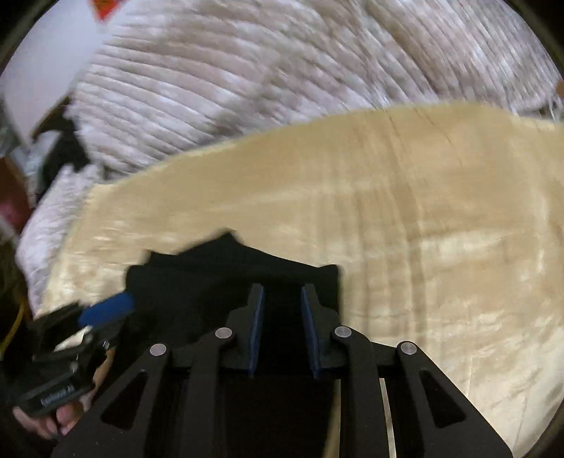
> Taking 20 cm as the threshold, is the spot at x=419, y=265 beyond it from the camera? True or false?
False
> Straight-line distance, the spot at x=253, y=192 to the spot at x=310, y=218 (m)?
0.083 m
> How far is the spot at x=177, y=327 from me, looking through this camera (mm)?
149 mm
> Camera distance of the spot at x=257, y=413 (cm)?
9.5 cm
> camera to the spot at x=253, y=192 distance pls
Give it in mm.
245 mm
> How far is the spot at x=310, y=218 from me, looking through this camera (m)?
0.196 m
